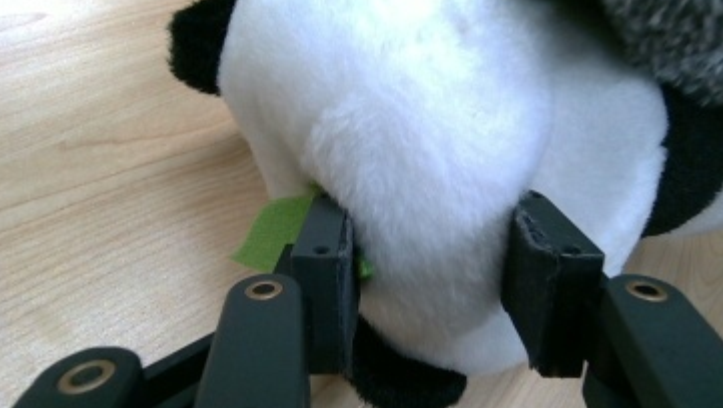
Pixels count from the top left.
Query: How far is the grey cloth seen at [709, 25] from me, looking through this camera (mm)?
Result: The depth is 102 mm.
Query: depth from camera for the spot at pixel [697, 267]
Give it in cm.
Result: It's about 24.0 cm away.
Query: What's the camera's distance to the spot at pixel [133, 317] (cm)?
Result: Roughly 13.2 cm from the viewpoint.
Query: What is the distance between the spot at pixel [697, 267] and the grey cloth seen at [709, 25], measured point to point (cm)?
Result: Approximately 19.4 cm.
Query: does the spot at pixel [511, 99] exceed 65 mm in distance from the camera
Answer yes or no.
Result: Yes.
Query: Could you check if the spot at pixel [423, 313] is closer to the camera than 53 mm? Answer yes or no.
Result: No.
